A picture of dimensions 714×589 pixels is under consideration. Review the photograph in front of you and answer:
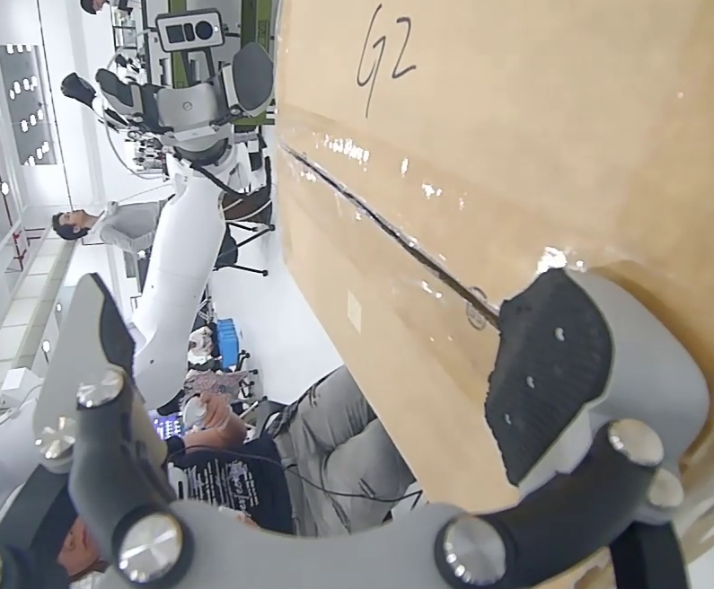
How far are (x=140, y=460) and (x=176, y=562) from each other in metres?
0.02

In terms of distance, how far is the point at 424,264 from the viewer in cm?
16.2

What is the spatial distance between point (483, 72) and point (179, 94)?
0.35 m

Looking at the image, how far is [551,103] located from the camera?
0.334ft

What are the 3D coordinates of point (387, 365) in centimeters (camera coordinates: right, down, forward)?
(1.2, 3.5, 21.1)

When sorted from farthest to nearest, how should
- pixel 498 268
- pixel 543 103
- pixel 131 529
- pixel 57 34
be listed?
pixel 57 34, pixel 498 268, pixel 543 103, pixel 131 529

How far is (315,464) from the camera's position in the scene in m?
1.08

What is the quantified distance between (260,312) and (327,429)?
2.91 m

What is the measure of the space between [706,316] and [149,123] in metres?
0.41

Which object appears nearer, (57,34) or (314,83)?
(314,83)

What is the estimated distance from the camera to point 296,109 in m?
0.27

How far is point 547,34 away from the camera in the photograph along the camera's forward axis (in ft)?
0.33

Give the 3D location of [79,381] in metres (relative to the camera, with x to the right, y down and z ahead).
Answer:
(-0.057, 0.018, 0.085)

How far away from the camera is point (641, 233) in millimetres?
87

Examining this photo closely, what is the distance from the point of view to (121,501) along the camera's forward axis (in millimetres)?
65

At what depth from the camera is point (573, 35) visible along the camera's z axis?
0.306 ft

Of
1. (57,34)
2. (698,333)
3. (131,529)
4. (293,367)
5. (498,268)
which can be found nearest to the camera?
(131,529)

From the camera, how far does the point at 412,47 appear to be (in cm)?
14.9

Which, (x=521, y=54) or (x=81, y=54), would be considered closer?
(x=521, y=54)

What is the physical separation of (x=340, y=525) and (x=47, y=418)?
106.9 centimetres

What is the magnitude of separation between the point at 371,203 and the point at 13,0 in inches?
289.26

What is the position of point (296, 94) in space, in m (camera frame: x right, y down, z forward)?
(-0.041, -0.126, 0.262)

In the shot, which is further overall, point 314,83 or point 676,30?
point 314,83
